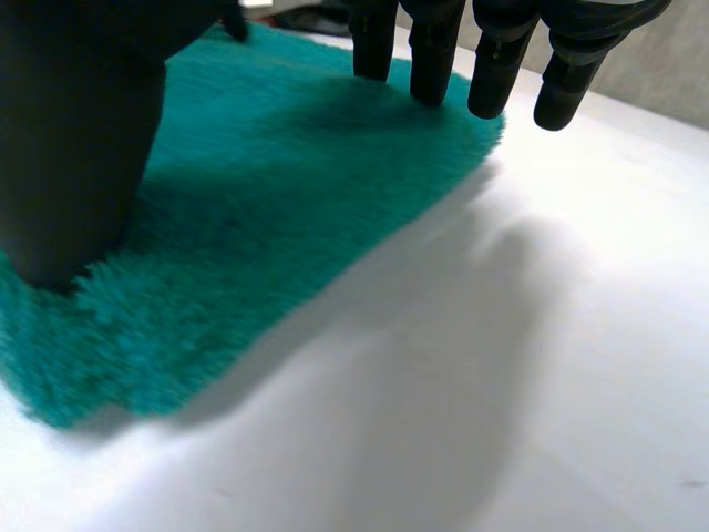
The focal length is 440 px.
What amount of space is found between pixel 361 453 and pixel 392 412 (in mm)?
15

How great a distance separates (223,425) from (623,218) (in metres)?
0.225

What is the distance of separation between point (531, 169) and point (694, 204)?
0.105 meters

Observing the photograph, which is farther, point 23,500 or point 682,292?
point 682,292

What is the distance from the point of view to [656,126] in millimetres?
442

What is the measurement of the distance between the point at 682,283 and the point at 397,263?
0.425 feet

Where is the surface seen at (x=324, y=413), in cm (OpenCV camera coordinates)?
(-0.7, 3.8, 11.0)

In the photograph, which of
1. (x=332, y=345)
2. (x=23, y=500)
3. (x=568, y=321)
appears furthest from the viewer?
(x=568, y=321)

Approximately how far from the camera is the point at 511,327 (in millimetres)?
148

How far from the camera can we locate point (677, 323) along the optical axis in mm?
165

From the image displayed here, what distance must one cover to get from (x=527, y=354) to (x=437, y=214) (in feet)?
0.272

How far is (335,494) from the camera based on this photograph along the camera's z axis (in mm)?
94

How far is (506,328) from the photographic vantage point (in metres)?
0.147

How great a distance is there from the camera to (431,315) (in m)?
0.146

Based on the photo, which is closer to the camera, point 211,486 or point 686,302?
point 211,486

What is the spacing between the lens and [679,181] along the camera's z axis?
30.2cm

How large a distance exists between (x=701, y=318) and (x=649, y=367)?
49mm

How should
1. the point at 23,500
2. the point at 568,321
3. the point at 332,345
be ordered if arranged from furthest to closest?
1. the point at 568,321
2. the point at 332,345
3. the point at 23,500

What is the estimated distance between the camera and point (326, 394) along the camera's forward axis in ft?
0.377

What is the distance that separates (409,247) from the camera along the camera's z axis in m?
0.176

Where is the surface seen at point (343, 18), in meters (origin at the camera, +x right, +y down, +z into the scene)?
(-0.008, -0.272, 0.484)

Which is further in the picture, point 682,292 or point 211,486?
point 682,292

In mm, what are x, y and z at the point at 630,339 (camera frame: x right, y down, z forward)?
(99, 27, 153)
